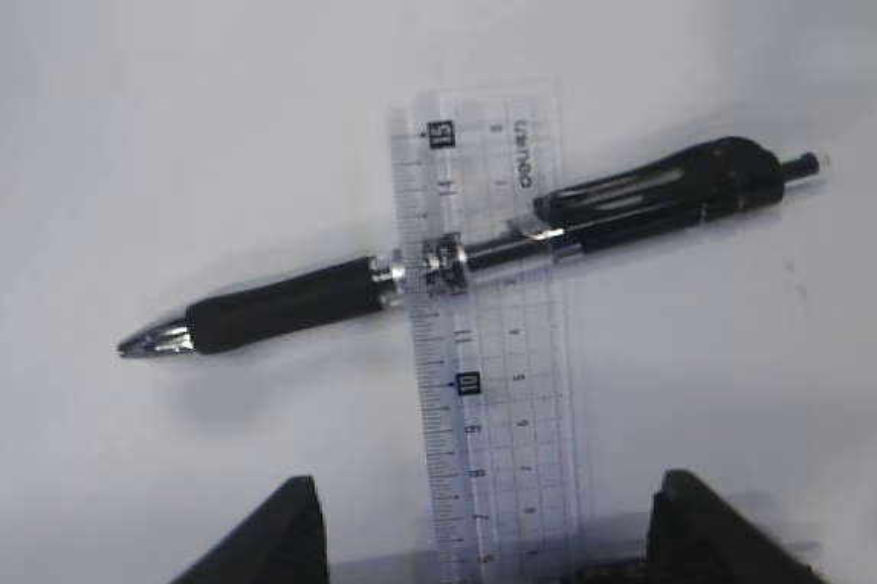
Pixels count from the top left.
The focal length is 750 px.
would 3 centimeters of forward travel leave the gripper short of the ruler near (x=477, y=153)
yes
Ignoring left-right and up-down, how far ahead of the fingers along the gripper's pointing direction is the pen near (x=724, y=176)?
approx. 2.0 inches
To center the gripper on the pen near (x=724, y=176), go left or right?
right
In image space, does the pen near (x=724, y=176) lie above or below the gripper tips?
above
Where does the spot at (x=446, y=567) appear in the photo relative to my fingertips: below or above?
below
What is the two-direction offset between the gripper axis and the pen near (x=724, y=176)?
1.9 inches right, 1.6 inches up
